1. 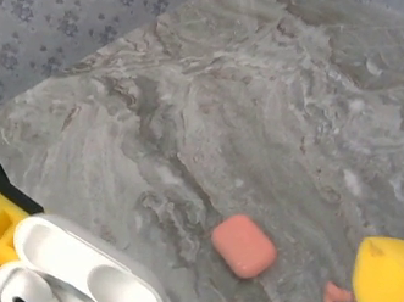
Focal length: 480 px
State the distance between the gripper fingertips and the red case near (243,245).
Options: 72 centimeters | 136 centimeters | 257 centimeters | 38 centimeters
38 centimeters
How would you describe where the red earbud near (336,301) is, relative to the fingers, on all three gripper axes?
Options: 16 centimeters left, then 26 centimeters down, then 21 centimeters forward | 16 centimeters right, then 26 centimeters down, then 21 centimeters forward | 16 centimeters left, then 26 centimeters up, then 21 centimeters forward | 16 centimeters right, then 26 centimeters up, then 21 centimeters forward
16 centimeters right, then 26 centimeters down, then 21 centimeters forward
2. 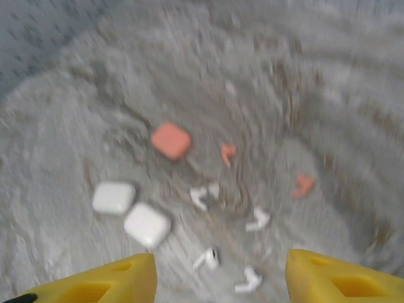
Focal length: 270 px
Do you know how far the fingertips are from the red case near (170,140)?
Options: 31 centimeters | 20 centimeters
31 centimeters
